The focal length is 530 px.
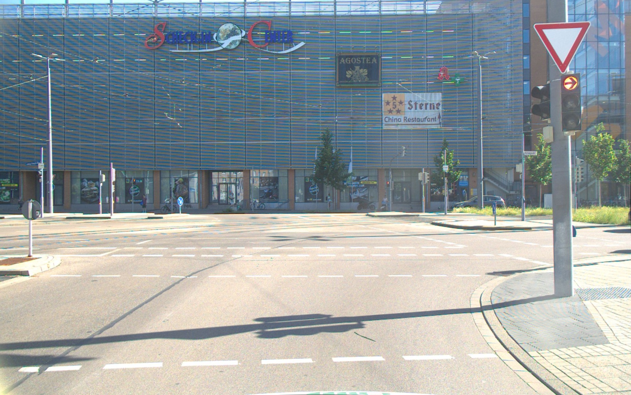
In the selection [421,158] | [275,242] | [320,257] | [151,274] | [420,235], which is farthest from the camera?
[421,158]

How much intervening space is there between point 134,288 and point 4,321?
243 centimetres

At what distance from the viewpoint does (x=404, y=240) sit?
55.9ft

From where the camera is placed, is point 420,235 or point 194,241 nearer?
point 194,241

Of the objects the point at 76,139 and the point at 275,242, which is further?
the point at 76,139

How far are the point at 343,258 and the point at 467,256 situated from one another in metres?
3.19

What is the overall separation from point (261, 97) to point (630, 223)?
46.6m

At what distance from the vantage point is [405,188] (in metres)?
65.1

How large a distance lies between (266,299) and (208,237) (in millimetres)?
10312

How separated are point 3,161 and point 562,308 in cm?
6991

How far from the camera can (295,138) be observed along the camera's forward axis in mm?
62696

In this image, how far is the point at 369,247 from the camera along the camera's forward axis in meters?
15.1

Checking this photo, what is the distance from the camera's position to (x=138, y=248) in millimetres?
14345

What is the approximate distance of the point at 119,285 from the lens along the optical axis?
28.7 ft

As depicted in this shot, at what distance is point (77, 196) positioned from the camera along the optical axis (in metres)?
63.7

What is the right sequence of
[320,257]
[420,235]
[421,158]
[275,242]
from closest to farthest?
1. [320,257]
2. [275,242]
3. [420,235]
4. [421,158]

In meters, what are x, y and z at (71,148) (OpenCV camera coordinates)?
(-29.61, -5.13, 62.98)

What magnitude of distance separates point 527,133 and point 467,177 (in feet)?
56.8

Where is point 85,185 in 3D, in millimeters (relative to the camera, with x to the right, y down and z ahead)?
(-28185, -1028, 63527)

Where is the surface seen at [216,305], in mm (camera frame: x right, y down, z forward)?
(-1439, 1456, 7303)

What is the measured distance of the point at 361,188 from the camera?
2484 inches

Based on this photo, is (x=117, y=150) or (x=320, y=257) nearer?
(x=320, y=257)

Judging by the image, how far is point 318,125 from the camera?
205 feet
